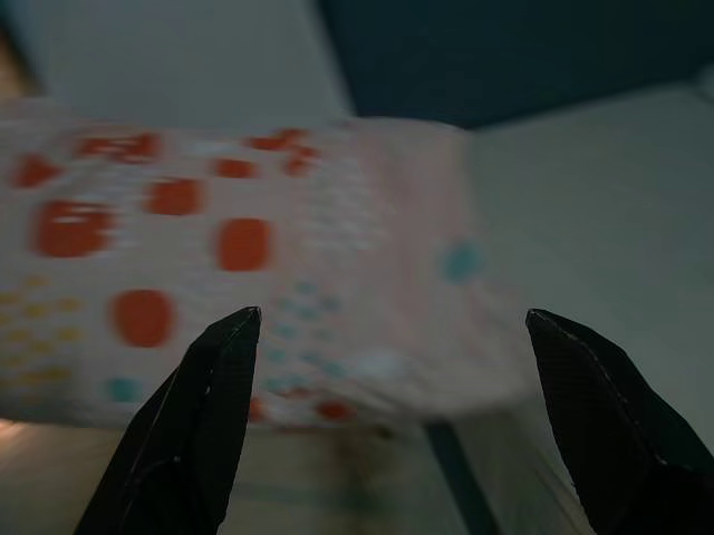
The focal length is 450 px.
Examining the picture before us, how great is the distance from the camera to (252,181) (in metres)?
0.471

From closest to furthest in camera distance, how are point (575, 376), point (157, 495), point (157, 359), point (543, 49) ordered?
point (157, 495) < point (575, 376) < point (157, 359) < point (543, 49)

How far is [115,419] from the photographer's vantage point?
0.377m

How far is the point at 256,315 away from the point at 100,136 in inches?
19.21

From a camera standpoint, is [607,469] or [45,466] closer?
[607,469]

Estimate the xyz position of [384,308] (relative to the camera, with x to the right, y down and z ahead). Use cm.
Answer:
(2.6, 4.6, 40.8)

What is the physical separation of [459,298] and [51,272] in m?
0.366

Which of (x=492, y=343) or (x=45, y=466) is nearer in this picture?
(x=492, y=343)

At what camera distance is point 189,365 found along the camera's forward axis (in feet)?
0.276

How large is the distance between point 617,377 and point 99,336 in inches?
15.64

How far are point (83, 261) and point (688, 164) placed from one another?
0.923 m

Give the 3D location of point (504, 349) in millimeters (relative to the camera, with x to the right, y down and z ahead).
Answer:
(139, 85, 417)

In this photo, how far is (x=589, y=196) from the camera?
75.4 centimetres

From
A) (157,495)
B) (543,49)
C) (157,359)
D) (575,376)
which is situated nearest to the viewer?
(157,495)

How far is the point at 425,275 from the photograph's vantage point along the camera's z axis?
0.439 metres

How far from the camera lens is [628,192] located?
29.98 inches

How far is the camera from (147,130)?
0.527 meters

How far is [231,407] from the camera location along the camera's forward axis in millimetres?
89

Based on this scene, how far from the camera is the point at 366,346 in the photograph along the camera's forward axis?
1.269 ft

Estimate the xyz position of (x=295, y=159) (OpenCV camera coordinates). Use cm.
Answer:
(-6.6, -10.7, 49.5)

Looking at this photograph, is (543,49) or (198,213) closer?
(198,213)

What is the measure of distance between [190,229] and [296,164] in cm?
13.4
